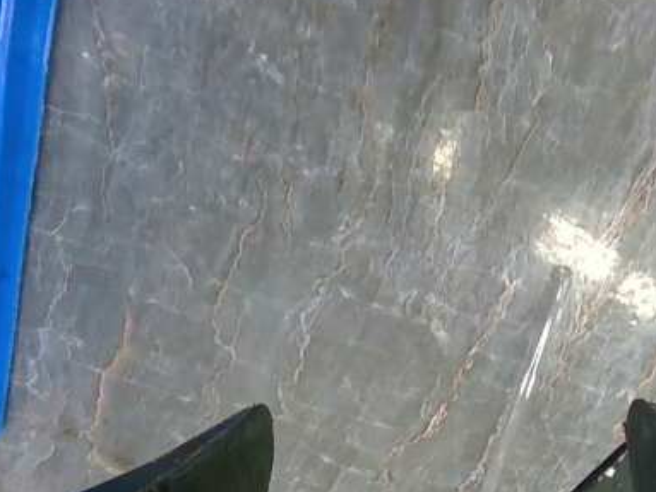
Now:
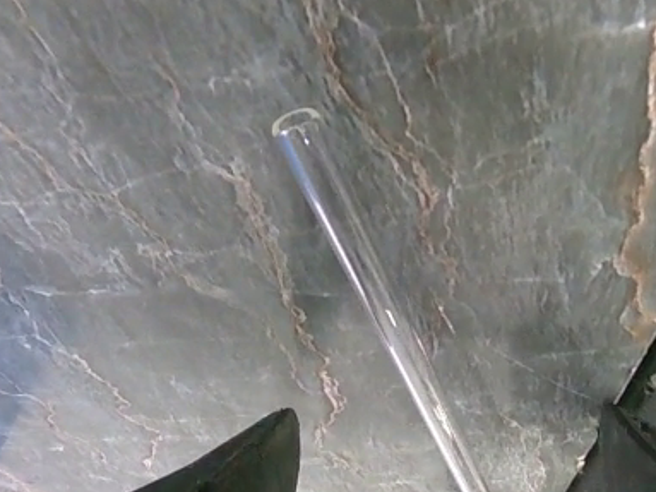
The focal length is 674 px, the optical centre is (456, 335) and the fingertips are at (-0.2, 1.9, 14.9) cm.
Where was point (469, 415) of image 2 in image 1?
[498, 465]
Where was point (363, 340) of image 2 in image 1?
[486, 391]
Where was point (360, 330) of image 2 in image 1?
[491, 384]
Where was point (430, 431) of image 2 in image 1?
[470, 471]
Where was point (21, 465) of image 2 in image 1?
[127, 403]
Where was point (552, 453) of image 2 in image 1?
out of view
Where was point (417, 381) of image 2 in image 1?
[499, 431]
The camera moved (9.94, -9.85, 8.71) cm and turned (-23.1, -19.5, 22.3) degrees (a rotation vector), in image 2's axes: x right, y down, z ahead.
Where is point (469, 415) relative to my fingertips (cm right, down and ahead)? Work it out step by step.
Same point in image 1: (498, 465)
Lens distortion: small
Corrected for the turn = (498, 465) rotated by (23.1, 19.5, -22.3) degrees = (738, 115)
Parallax in y = 115 − 415 = -300 px
Pixels from centre = 115 − 335 = -220 px
Depth = (focal length × move down − pixels from centre × move ahead) ÷ parallax = (674 × (-9.85) − (-220) × 8.71) ÷ (-300) = (-6638.9 − (-1916.2)) ÷ (-300) = -4722.7 ÷ (-300) = 15.7 cm
Right of the camera = (x − centre x) × depth ÷ focal length = (469 − 456) × 15.7 ÷ 674 = 0.3 cm
Down from the camera = (y − centre y) × depth ÷ focal length = (415 − 335) × 15.7 ÷ 674 = 1.9 cm
From the fingertips = (right, down, depth) − fingertips = (0.3, 1.9, 15.7) − (-0.2, 1.9, 14.9) = (0.5, 0.0, 0.8) cm
If I closed now, would that point be between the fingertips? yes
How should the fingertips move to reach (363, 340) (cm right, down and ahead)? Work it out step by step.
Same point in image 1: (486, 391)
Lens distortion: small
Corrected for the turn = (486, 391) rotated by (23.1, 19.5, -22.3) degrees = (699, 41)
Parallax in x = 699 − 363 = 336 px
Pixels from centre = 699 − 456 = 243 px
Depth = (focal length × move right − pixels from centre × move ahead) ÷ parallax = (674 × 9.94 − 243 × 8.71) ÷ 336 = (6699.56 − 2116.53) ÷ 336 = 4583.03 ÷ 336 = 13.6 cm
Right of the camera = (x − centre x) × depth ÷ focal length = (363 − 456) × 13.6 ÷ 674 = -1.9 cm
Down from the camera = (y − centre y) × depth ÷ focal length = (340 − 335) × 13.6 ÷ 674 = 0.1 cm
From the fingertips = (right, down, depth) − fingertips = (-1.9, 0.1, 13.6) − (-0.2, 1.9, 14.9) = (-1.7, -1.8, -1.3) cm
If I closed now, would that point be between the fingertips? no
